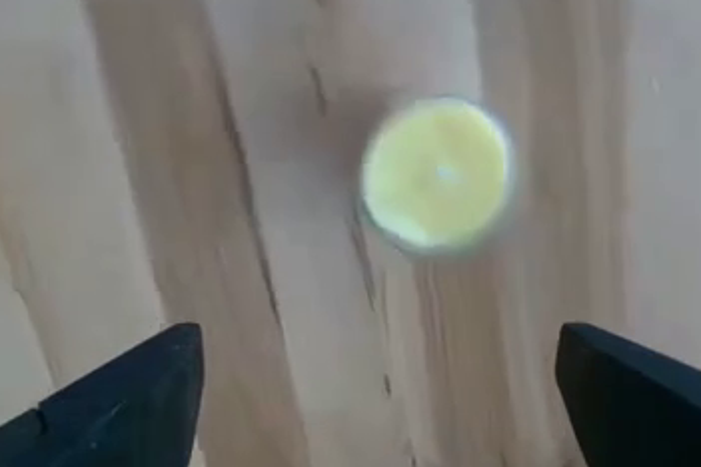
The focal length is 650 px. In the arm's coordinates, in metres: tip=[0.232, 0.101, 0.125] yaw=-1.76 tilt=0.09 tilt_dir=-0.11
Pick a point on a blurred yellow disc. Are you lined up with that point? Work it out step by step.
Blurred yellow disc: at (436, 176)
Going straight down, the gripper lands at: (367, 207)
Gap right in the image ≈ 0.021 m
Gap up in the image ≈ 0.010 m
Image right, in the arm's axes = (cos(yaw), sin(yaw)) = (cos(-1.76), sin(-1.76)) = (-0.188, -0.982)
Image up, in the arm's axes = (-sin(yaw), cos(yaw)) = (0.982, -0.188)
Move = gap right * image right + gap up * image up = 0.021 * (-0.188, -0.982) + 0.010 * (0.982, -0.188) = (0.006, -0.023) m
Goal = tip + move = (0.232, 0.101) + (0.006, -0.023) = (0.238, 0.078) m
Distance to move = sqrt(0.006^2 + (-0.023)^2) = 0.024 m
Lined up (within 0.02 m)? 0.024 >= 0.02, so no
